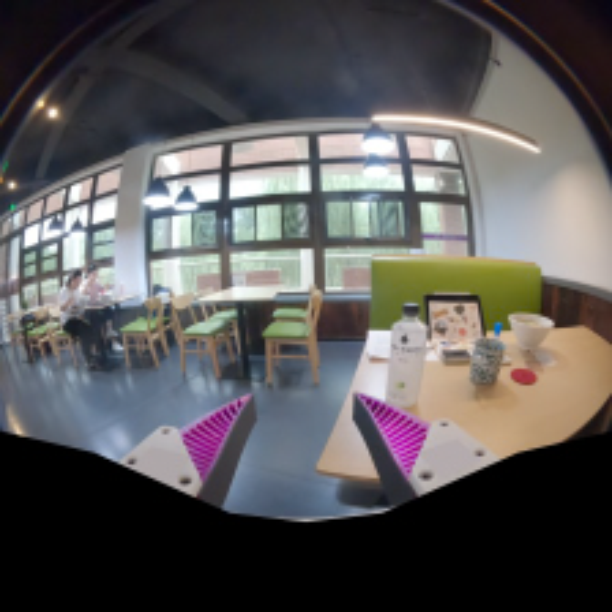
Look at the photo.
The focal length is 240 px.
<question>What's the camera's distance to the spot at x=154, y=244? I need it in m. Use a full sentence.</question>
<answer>Seen from the camera, the spot at x=154, y=244 lies at a depth of 3.09 metres.</answer>
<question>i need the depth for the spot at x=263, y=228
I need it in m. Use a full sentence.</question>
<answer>The z-distance from the camera to the spot at x=263, y=228 is 3.26 metres.</answer>
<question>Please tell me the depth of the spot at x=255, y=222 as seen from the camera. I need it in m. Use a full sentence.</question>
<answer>In this image, the depth of the spot at x=255, y=222 is roughly 3.24 metres.</answer>
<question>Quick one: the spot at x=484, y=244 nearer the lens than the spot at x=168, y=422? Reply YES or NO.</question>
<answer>NO.</answer>
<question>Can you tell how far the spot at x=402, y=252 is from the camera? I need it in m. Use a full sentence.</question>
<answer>The spot at x=402, y=252 sits 3.07 metres from the camera.</answer>
